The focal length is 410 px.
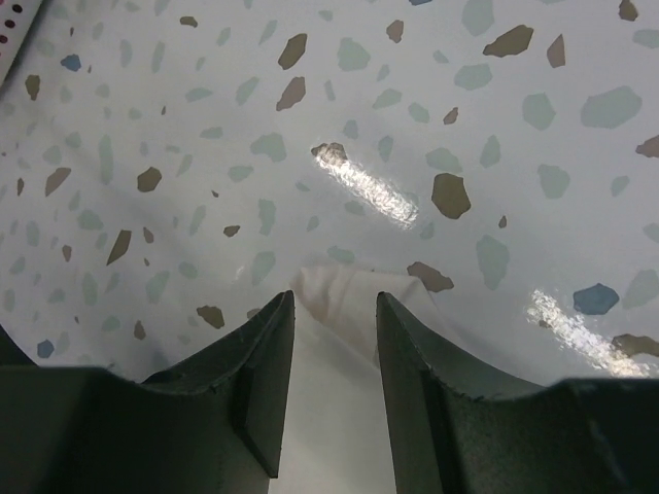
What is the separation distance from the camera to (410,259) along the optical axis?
0.184 meters

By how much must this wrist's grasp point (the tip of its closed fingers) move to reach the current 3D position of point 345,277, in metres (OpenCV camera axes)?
(0.005, -0.007, 0.044)

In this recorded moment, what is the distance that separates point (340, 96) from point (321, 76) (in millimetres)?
15

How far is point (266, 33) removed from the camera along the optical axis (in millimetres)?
216

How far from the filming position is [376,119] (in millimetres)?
192

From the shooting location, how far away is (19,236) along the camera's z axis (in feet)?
0.911

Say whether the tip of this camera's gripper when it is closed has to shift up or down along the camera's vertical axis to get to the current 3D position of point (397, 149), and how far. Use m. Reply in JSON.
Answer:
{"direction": "up", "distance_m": 0.066}

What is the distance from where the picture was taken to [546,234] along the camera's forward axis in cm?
16.5

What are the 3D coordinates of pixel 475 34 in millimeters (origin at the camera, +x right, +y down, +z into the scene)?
(61, -97, 178)

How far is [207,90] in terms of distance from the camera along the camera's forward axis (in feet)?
0.747

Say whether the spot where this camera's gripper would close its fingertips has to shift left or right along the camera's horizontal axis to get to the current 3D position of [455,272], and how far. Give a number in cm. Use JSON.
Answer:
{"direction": "right", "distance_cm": 5.3}

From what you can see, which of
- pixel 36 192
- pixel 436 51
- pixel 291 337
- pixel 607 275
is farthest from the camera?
pixel 36 192

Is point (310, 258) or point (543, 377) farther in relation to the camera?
point (310, 258)

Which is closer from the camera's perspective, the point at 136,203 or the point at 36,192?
the point at 136,203

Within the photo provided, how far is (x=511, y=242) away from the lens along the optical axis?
0.170 m

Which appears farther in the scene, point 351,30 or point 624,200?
point 351,30

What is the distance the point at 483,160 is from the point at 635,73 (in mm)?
64

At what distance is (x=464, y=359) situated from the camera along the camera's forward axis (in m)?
0.084

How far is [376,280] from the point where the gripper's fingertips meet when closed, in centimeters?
4.3

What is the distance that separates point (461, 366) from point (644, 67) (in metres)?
0.155

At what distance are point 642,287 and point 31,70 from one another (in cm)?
38.3

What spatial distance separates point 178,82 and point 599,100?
21.5 centimetres

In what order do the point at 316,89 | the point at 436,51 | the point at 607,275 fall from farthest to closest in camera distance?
1. the point at 316,89
2. the point at 436,51
3. the point at 607,275

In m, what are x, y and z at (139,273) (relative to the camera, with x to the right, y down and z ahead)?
(-0.117, 0.012, 0.238)

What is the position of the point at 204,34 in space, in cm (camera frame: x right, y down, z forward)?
(-7.7, -12.6, 23.0)

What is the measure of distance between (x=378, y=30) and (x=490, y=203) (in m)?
0.100

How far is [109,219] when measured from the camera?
9.79 inches
